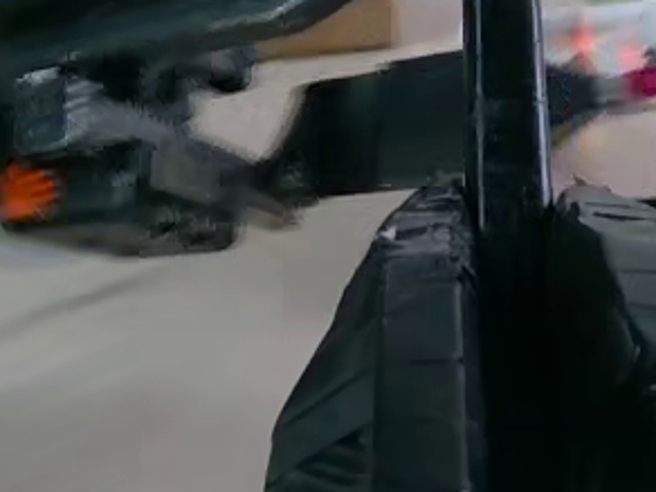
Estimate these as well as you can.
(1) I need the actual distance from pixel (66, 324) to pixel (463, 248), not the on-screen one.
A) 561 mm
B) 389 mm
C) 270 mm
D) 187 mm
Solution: C
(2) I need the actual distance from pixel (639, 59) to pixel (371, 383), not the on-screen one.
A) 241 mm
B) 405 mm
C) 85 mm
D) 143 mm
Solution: A
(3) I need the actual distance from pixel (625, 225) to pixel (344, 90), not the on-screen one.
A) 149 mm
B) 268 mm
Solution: A
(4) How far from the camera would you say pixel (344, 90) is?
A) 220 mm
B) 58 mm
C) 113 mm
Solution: A
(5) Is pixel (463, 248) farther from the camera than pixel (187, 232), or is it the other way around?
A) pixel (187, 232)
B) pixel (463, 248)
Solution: A
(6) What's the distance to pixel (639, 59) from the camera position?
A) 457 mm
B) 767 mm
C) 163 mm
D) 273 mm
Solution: D
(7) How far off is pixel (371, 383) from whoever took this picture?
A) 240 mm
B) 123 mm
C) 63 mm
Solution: C
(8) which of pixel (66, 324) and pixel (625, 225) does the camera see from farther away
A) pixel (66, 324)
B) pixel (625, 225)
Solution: A
